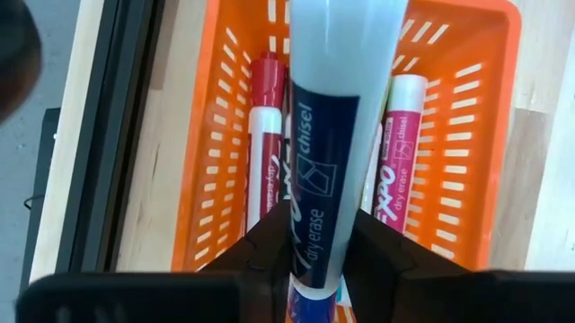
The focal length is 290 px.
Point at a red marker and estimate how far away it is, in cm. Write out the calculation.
Location: (268, 68)
Edges: (249, 141), (280, 142)
Apparent size = sqrt((280 - 249)^2 + (142 - 141)^2) = 31 px
True size: about 1.5 cm
Depth = focal length * true size / apparent size = 290 * 1.5 / 31 = 14.0 cm
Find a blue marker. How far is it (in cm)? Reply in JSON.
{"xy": [344, 30], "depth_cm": 4.2}
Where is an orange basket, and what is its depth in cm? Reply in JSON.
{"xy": [460, 32], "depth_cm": 11.6}
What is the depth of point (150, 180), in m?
0.16
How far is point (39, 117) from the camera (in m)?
1.00
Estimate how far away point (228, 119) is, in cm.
12.5
